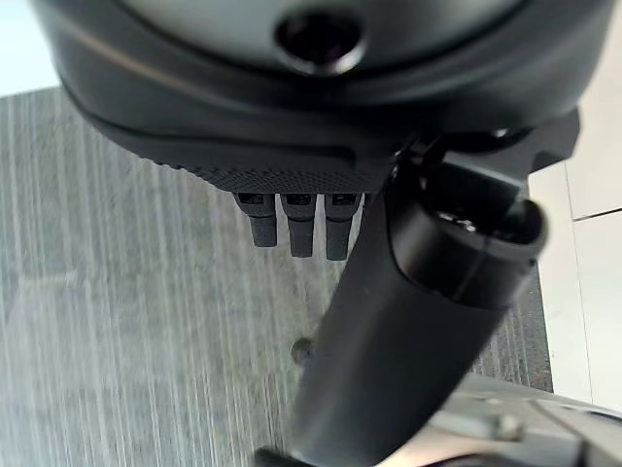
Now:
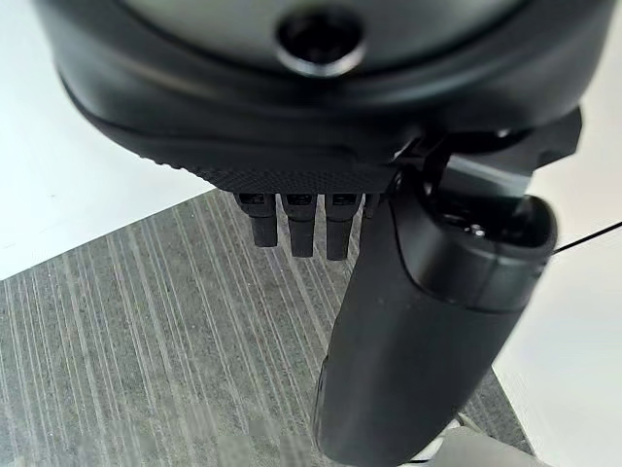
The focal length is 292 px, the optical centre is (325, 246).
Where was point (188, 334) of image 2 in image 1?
hidden
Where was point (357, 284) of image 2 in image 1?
on the gripper
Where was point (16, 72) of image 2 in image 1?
out of view
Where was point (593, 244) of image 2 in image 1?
out of view
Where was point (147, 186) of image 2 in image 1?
hidden
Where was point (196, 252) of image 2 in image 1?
hidden
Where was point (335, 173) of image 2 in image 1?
on the gripper
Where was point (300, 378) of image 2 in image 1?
hidden
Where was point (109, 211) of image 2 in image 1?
hidden
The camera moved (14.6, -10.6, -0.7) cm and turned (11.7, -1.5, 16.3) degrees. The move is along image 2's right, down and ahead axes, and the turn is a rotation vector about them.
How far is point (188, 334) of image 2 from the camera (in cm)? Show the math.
Same point in image 1: hidden, so can't triangulate
Estimated depth ≈ 56.7 cm
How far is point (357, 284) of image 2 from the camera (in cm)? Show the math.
Same point in image 1: it moves with the camera, so can't triangulate
Estimated depth ≈ 6.9 cm
